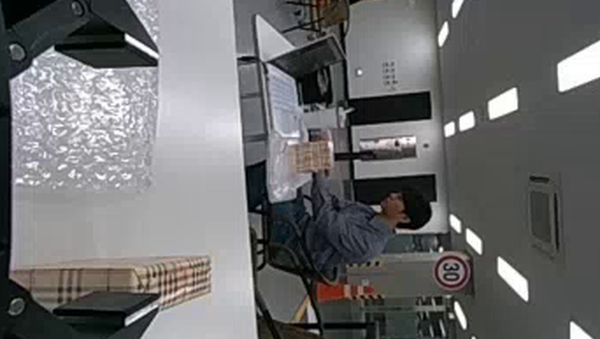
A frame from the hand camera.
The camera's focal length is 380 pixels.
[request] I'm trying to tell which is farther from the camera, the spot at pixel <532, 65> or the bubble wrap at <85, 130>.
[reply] The more distant is the spot at pixel <532, 65>.
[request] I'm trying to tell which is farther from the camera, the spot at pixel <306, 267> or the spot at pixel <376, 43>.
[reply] The more distant is the spot at pixel <376, 43>.
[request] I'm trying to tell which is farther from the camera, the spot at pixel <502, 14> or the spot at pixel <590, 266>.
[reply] The more distant is the spot at pixel <502, 14>.
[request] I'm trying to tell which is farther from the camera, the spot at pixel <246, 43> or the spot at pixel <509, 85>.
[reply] The more distant is the spot at pixel <509, 85>.
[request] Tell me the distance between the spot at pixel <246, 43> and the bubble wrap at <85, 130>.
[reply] Looks like 3.13m.
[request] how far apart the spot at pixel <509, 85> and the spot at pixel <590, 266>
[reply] Looks like 2.61m.
